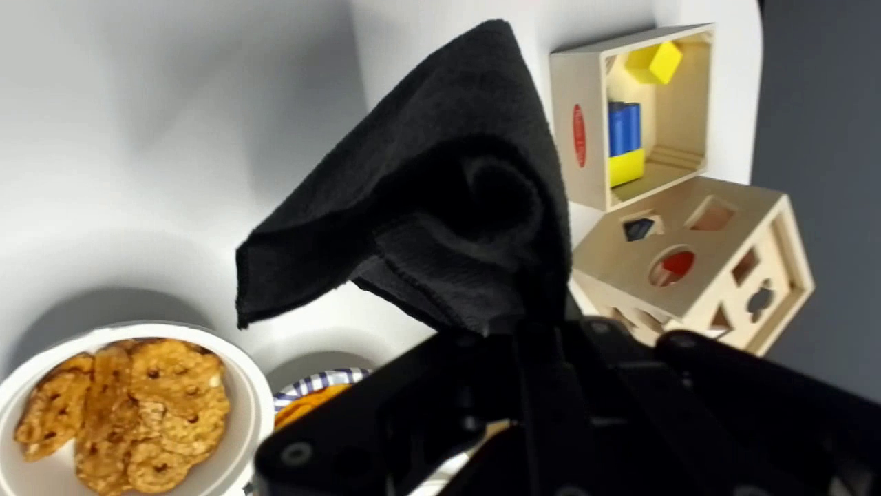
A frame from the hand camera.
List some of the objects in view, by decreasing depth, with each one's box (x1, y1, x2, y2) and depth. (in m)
1. yellow toy block: [609, 148, 645, 187]; 0.472 m
2. yellow toy block: [625, 41, 683, 85]; 0.451 m
3. blue toy block: [624, 103, 642, 152]; 0.448 m
4. blue toy block: [608, 102, 629, 156]; 0.447 m
5. wooden shape sorter box: [573, 177, 814, 355]; 0.413 m
6. open wooden box: [550, 24, 714, 211]; 0.403 m
7. white bowl: [0, 322, 274, 496]; 0.343 m

